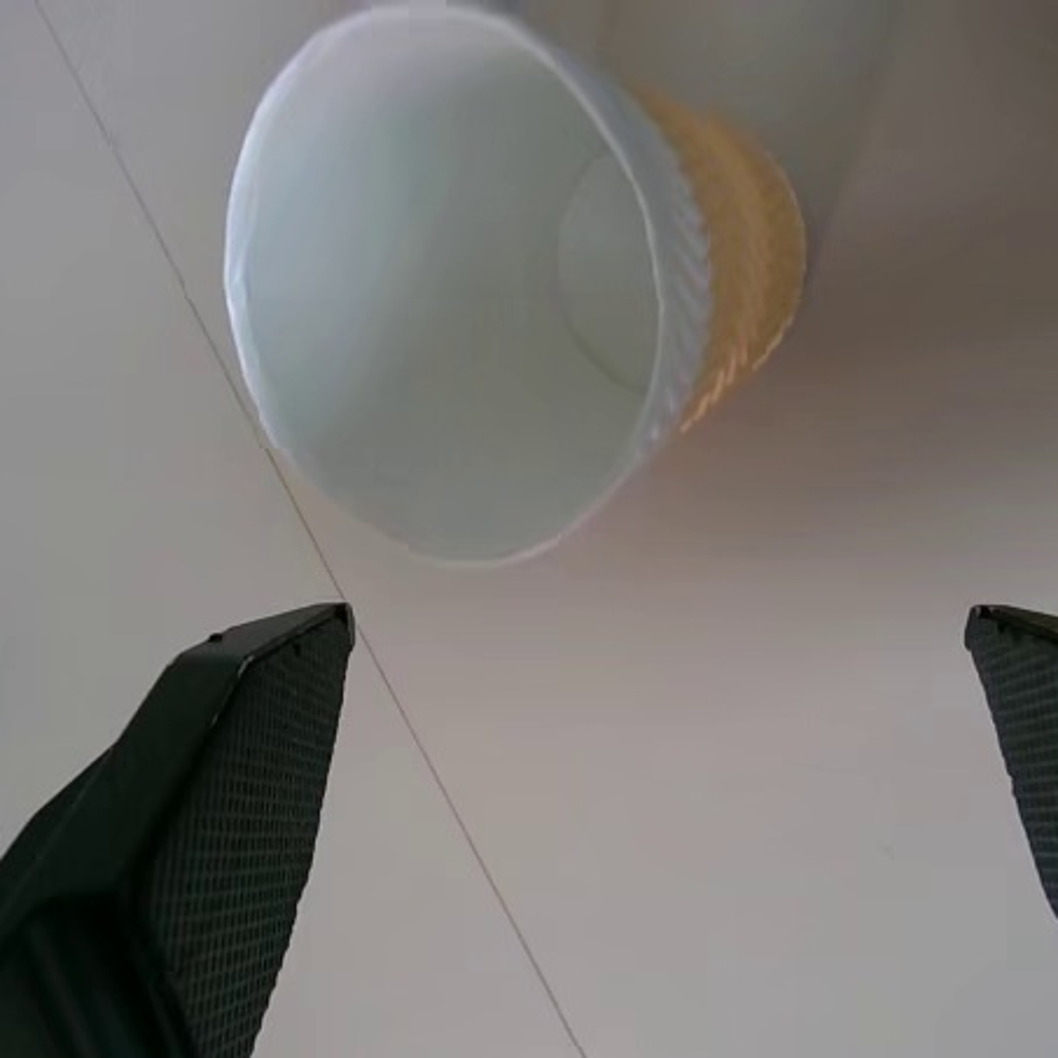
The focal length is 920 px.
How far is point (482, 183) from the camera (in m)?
0.16
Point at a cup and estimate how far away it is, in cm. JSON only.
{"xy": [507, 267], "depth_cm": 17.5}
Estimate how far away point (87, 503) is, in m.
0.33
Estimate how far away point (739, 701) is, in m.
0.22
